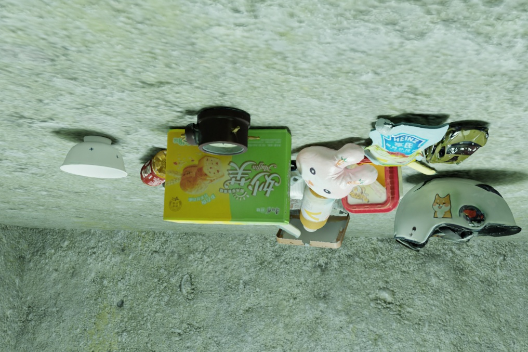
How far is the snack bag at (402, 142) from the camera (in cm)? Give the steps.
Opposite edges: (370, 132), (442, 138)
Physical size ≈ 12.0 cm
Apparent size = √((442 - 370)² + (138 - 132)²) = 72 px
Focal length ≈ 480 px
Depth = focal length · physical size / apparent size = 480 · 12.0 / 72 = 80.0 cm
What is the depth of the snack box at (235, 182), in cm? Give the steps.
Opposite edges: (165, 175), (289, 175)
Physical size ≈ 21.1 cm
Apparent size = 289 - 165 = 124 px
Depth = focal length · physical size / apparent size = 480 · 21.1 / 124 = 81.7 cm
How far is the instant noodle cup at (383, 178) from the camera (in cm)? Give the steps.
Opposite edges: (341, 199), (399, 199)
Physical size ≈ 11.8 cm
Apparent size = 399 - 341 = 58 px
Depth = focal length · physical size / apparent size = 480 · 11.8 / 58 = 97.7 cm
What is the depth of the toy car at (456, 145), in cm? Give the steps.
Opposite edges: (429, 163), (481, 123)
Physical size ≈ 10.8 cm
Apparent size = √((481 - 429)² + (163 - 123)²) = 66 px
Depth = focal length · physical size / apparent size = 480 · 10.8 / 66 = 78.5 cm
